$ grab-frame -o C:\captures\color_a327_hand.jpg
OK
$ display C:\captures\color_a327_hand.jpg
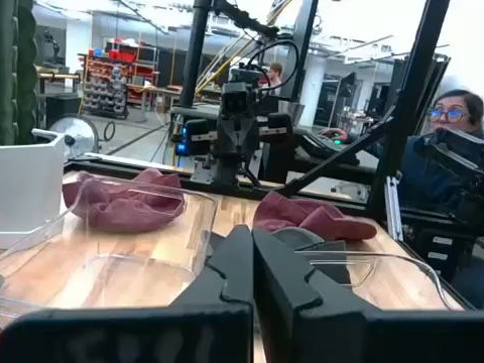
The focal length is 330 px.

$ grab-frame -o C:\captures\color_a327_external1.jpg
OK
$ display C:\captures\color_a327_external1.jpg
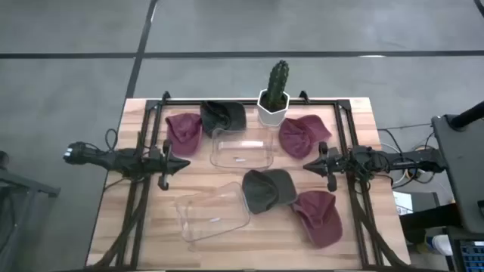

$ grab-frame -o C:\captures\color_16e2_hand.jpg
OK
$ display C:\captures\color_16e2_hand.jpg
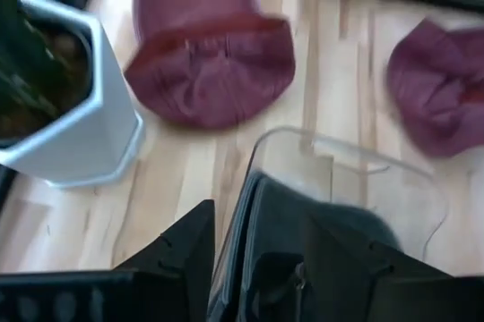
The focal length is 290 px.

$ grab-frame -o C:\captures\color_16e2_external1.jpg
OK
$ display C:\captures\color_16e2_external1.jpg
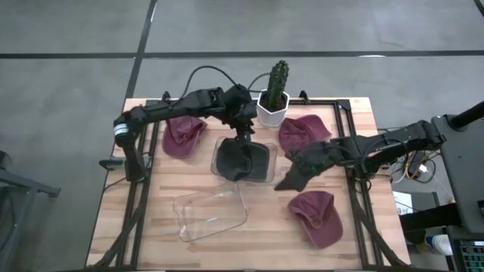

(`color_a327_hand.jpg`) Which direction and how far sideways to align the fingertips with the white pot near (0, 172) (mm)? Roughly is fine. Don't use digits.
Left two hundred ninety millimetres
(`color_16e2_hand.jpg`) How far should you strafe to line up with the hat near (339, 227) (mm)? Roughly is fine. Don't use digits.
Right twenty-one millimetres
